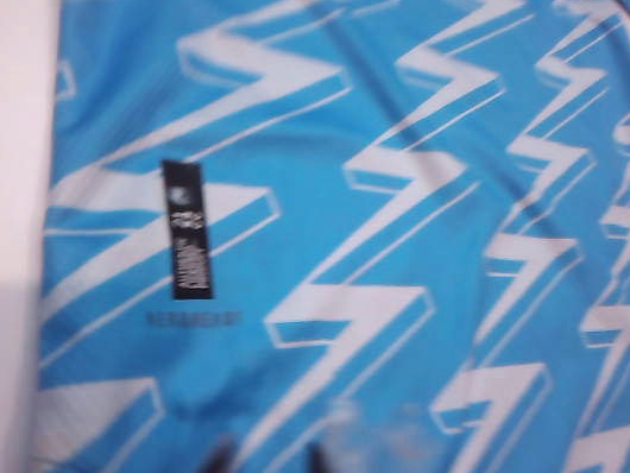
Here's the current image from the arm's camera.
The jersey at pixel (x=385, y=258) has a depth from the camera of 25.0 cm.
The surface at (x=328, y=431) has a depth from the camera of 21.1 cm.
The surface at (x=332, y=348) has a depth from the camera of 22.1 cm.
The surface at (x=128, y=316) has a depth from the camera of 17.8 cm.
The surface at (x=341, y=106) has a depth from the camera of 25.9 cm.
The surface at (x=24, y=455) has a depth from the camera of 15.4 cm.
